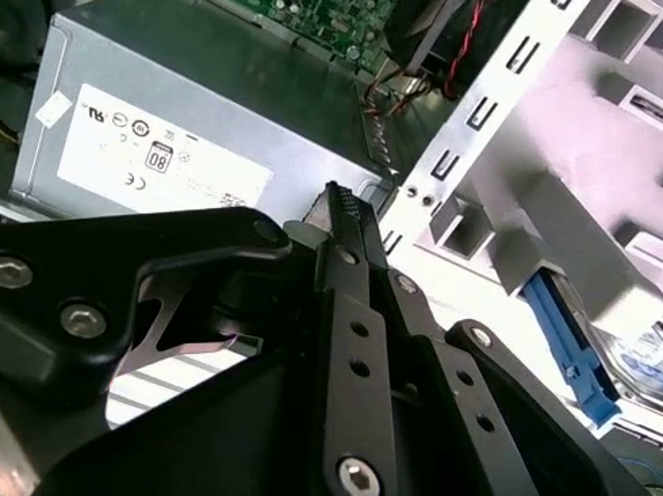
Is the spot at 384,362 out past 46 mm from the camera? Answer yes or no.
yes
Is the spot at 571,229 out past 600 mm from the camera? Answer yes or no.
no
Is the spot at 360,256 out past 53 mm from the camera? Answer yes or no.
yes
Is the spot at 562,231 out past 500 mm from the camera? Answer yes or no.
no
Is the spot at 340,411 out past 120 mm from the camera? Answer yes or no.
no
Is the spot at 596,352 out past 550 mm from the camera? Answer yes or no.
no
